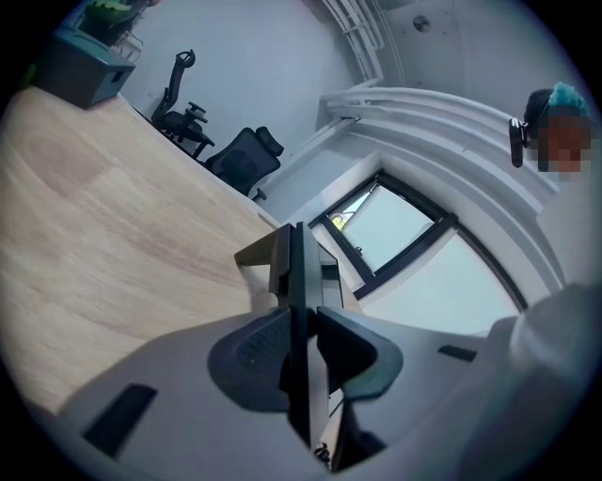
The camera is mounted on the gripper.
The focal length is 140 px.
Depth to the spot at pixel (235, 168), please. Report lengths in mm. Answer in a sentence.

The spot at pixel (235, 168) sits about 1109 millimeters away.

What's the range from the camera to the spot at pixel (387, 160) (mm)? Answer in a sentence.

The camera is 1177 millimeters from the spot at pixel (387, 160).

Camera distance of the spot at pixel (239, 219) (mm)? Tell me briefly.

Approximately 250 millimeters.

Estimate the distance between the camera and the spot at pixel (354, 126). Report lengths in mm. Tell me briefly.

Somewhere near 1510 millimeters.

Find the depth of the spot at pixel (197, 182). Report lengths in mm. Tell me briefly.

Estimated at 197 millimeters.

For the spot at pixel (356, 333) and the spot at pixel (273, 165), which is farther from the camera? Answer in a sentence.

The spot at pixel (273, 165) is deeper.

